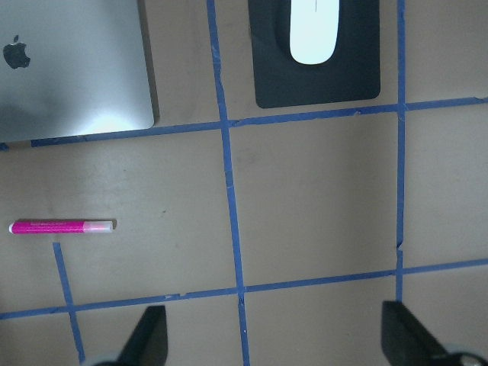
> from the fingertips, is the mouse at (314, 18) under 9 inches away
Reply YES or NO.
NO
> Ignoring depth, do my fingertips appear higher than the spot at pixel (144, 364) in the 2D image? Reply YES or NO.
YES
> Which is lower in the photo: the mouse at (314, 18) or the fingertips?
the fingertips
